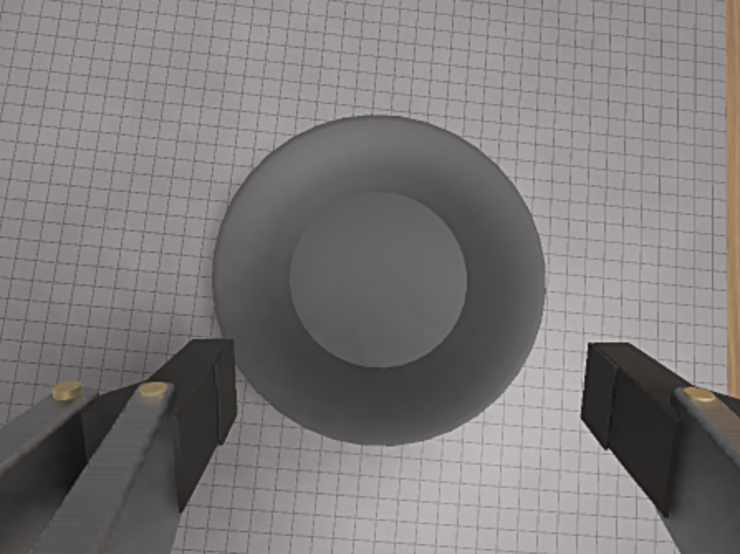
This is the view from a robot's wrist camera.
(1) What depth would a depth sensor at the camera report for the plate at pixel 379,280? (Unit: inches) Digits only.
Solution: 10
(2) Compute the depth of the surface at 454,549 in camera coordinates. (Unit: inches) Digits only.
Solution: 10
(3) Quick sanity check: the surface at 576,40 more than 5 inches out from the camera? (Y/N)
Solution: Y
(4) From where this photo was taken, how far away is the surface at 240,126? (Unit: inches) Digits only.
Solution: 10
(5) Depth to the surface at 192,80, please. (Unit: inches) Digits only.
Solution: 10
